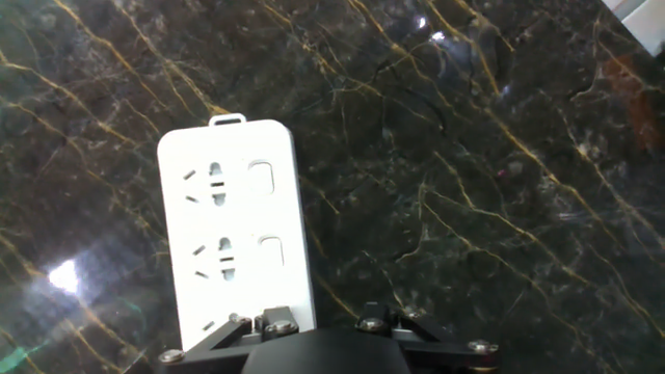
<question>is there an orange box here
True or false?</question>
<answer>false</answer>
<question>What is the distance between the camera and the spot at 329,244 in metres?</question>
<answer>The spot at 329,244 sits about 0.284 m away.</answer>
<question>Depth reading at the spot at 255,61 in metres?</question>
<answer>It's roughly 0.281 m from the lens.</answer>
<question>Depth of the power strip from the viewer in metres?</question>
<answer>About 0.256 m from the camera.</answer>
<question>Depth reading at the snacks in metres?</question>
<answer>No snacks in view, so I can't say.</answer>
